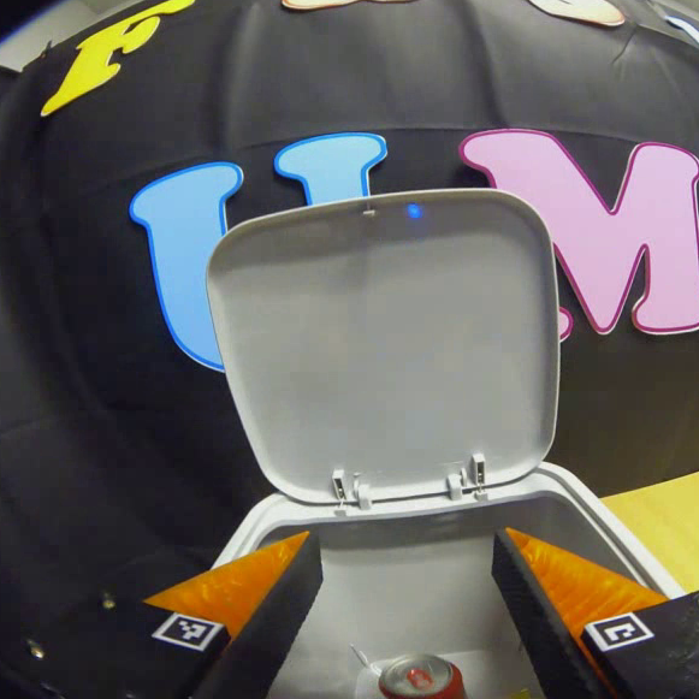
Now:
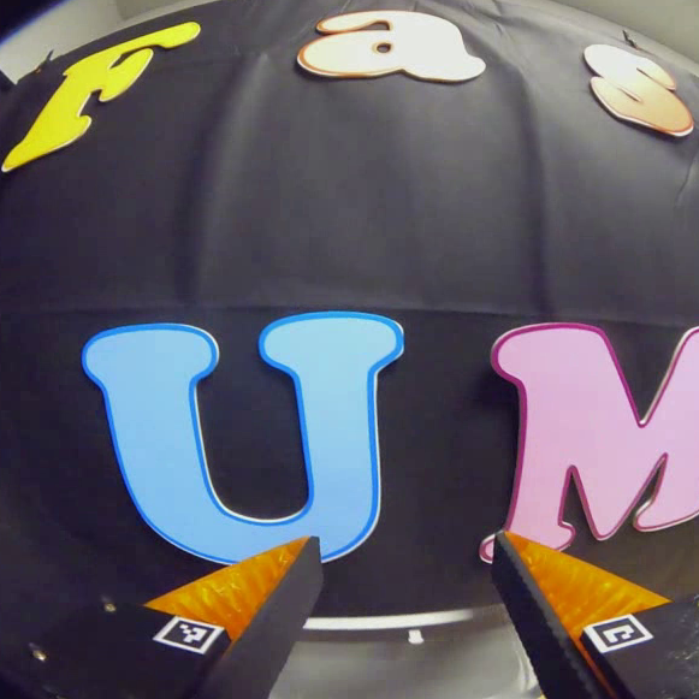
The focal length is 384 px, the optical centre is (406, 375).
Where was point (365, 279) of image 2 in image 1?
[353, 114]
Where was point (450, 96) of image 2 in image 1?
[406, 9]
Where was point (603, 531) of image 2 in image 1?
[601, 323]
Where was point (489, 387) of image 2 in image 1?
[464, 180]
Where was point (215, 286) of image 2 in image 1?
[238, 136]
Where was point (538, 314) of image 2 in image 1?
[495, 126]
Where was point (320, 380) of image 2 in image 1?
[323, 180]
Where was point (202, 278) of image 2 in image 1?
[228, 132]
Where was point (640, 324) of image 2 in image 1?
[588, 134]
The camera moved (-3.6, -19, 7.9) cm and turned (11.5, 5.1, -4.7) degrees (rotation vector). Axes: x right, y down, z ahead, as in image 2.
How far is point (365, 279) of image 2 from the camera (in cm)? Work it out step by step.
Match in image 1: (353, 114)
Lens distortion: too large to triangulate
Estimated depth ≈ 35.6 cm
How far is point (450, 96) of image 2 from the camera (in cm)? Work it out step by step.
Match in image 1: (406, 9)
Lens distortion: too large to triangulate
Estimated depth ≈ 34.8 cm
